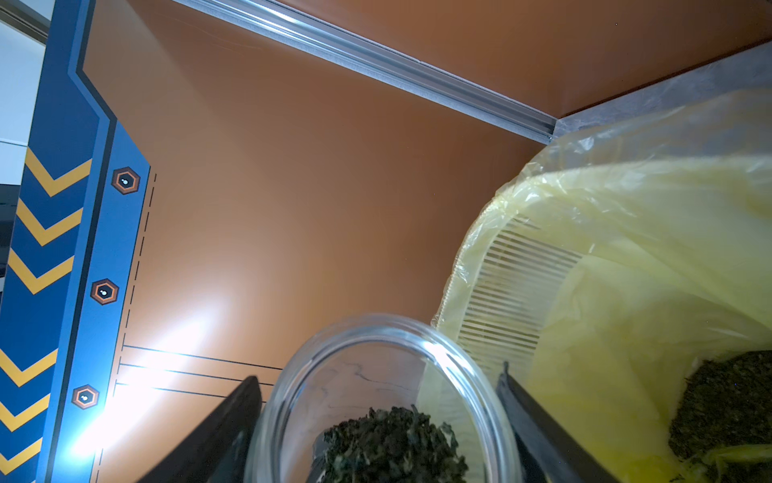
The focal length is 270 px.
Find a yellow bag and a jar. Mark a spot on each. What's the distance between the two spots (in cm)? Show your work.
Yellow bag: pixel (639, 205), depth ≈ 12.1 cm
Jar: pixel (408, 374), depth ≈ 9.5 cm
Difference in the image plane ≈ 12.2 cm
Depth difference = 12.1 - 9.5 = 2.6 cm
Straight-line distance = √(difference in the image plane² + depth difference²) = √(12.2² + 2.6²) = 12.5 cm
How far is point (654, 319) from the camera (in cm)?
25.7
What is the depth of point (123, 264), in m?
0.510
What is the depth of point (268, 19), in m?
0.501
